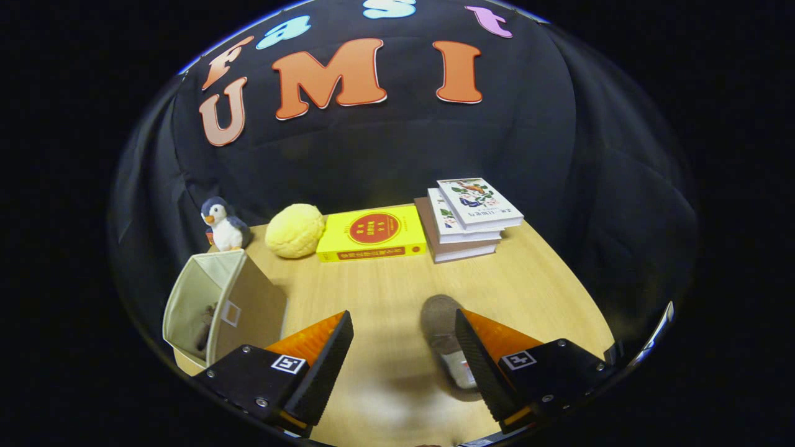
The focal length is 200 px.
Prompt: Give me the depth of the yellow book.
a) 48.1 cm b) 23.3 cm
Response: a

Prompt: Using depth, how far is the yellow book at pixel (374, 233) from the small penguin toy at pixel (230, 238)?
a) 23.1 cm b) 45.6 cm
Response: b

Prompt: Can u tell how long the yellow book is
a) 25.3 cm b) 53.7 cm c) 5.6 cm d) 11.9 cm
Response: a

